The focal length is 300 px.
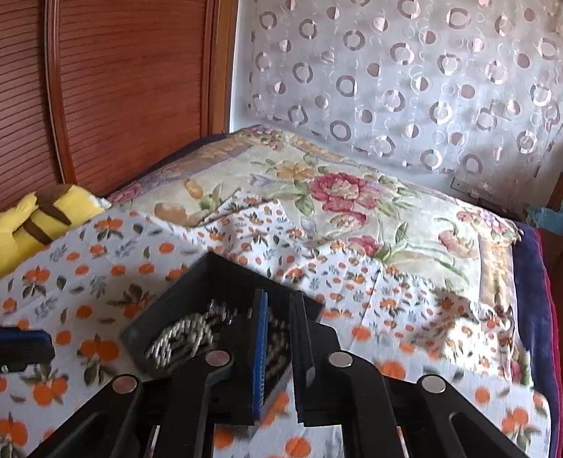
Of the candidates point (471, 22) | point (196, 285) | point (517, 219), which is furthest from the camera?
point (517, 219)

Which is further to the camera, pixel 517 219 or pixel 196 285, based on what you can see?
pixel 517 219

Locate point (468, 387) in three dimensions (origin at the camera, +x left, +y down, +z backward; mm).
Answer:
(-194, 164, -234)

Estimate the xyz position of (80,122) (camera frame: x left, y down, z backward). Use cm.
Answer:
(61.6, -32.5, -72.7)

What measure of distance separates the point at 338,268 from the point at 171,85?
91.3cm

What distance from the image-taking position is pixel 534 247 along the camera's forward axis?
88.9cm

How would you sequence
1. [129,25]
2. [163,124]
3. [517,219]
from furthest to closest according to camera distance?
[517,219], [163,124], [129,25]

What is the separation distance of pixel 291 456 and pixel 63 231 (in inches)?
22.70

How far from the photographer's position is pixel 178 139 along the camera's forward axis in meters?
1.184

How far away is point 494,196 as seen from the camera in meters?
1.636

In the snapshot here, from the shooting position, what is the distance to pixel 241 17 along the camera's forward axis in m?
1.820

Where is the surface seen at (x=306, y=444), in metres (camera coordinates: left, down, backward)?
(-0.021, 0.175, -0.198)

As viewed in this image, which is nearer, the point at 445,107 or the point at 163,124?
the point at 163,124

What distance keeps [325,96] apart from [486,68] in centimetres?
111.3

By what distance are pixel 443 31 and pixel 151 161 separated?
1.767 m

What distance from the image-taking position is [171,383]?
67 millimetres

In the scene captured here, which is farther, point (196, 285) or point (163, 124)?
point (163, 124)

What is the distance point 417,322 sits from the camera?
0.615m

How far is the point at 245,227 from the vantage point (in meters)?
0.805

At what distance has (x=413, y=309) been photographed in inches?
25.56

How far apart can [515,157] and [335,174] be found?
1316 millimetres

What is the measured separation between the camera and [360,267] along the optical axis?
30.57 inches

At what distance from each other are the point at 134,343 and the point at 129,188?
78.4cm
